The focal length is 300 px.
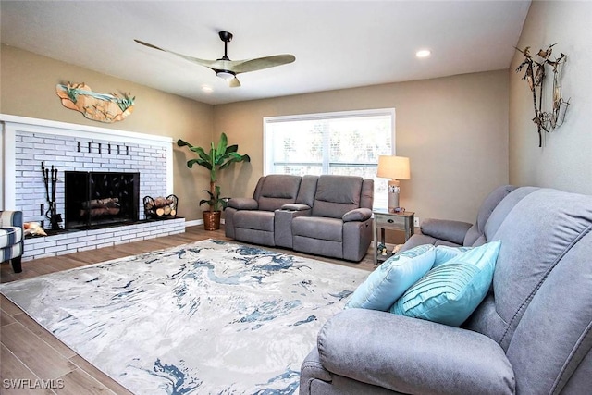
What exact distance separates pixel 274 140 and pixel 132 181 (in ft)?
8.32

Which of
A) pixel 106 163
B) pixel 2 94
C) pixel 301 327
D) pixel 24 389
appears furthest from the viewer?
pixel 106 163

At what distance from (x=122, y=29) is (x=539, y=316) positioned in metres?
3.83

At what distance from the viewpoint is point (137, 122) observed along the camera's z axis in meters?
4.99

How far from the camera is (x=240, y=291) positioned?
2750 millimetres

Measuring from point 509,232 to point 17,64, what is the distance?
5150 mm

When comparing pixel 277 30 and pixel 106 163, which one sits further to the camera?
pixel 106 163

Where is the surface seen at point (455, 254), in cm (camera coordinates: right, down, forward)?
(73, 26, 138)

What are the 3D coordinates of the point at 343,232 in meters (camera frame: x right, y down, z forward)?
(0.60, 0.44, 3.85)

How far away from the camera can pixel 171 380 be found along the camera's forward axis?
5.24 feet

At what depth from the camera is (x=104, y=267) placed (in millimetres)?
3348

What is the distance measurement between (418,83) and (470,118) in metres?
0.87

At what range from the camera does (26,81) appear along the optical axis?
3750 mm

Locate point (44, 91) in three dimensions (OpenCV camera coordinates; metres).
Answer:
(-3.24, -1.37, 3.92)

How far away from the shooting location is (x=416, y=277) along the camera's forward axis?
115 cm

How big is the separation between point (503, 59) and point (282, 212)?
3.30 metres

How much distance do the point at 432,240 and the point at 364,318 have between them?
219cm

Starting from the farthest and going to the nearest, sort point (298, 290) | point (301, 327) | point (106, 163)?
1. point (106, 163)
2. point (298, 290)
3. point (301, 327)

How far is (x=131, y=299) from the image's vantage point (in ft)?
8.37

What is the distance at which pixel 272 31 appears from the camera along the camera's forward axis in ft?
9.93

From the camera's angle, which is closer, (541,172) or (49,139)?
(541,172)

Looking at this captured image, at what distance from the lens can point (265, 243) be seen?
4.52 m

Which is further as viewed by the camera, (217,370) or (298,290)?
(298,290)
